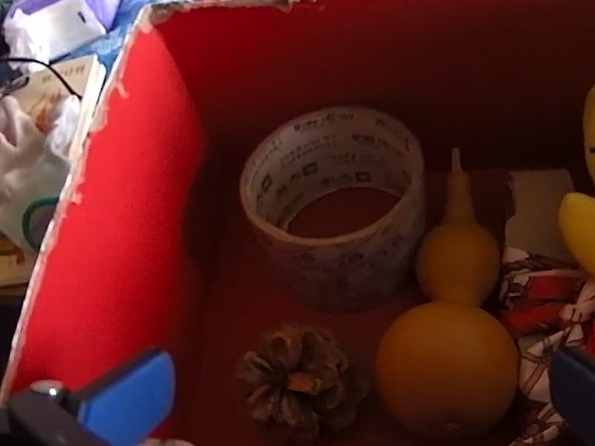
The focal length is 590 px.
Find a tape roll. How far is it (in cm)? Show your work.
Position in the image: (321, 153)
Opposite edges: (330, 108), (334, 311)
Span in the image = √((334 - 330)² + (311 - 108)²) = 203 px
True span ≈ 9.6 cm
Distance = focal length × true span / span in the image = 590 × 9.6 / 203 = 27.9 cm
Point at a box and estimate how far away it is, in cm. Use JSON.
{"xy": [487, 58], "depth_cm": 25.0}
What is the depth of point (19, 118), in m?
0.382
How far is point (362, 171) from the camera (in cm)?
30.4
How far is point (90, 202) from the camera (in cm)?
18.8
